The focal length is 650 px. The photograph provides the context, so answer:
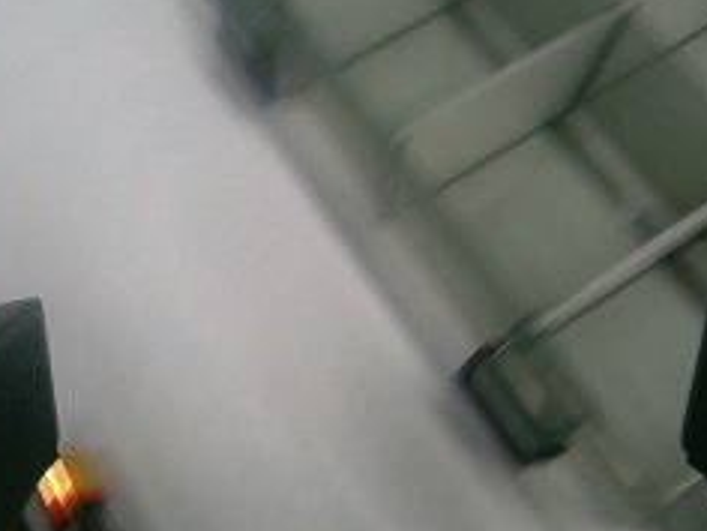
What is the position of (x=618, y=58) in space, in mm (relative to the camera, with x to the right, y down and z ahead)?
(67, -53, 174)

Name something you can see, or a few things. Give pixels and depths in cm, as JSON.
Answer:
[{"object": "blurred box", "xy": [597, 187], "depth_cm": 18.3}]

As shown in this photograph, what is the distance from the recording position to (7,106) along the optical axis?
0.191 m

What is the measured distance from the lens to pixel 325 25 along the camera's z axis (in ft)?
0.573

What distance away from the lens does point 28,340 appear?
7.9 centimetres

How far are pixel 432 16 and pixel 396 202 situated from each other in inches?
2.82

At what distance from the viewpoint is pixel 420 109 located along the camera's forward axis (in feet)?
0.627

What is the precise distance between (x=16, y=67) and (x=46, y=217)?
0.175 feet

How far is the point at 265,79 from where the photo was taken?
0.180 metres

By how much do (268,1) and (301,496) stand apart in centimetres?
11.9

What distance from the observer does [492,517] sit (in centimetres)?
15.4

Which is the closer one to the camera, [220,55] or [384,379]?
[384,379]

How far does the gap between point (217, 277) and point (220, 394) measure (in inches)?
1.24

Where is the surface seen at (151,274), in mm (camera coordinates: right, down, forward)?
(-55, 2, 174)

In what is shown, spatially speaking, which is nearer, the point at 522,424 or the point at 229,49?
the point at 522,424

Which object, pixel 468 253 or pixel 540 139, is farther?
pixel 540 139

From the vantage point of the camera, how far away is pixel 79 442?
6.23 inches

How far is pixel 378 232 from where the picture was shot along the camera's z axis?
179mm
